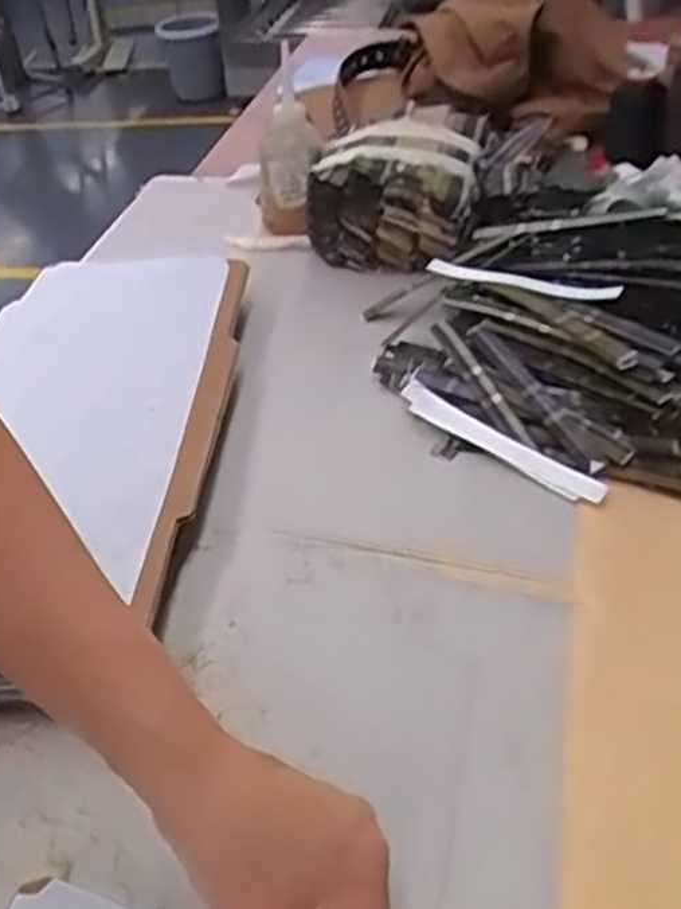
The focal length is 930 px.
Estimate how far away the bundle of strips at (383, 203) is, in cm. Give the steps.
Endpoints: (307, 190), (480, 190)
Actual size: about 15.8 cm
Size in pixels = 480 - 307 = 173 px
Depth = focal length * actual size / size in pixels = 930 * 15.8 / 173 = 84.9 cm
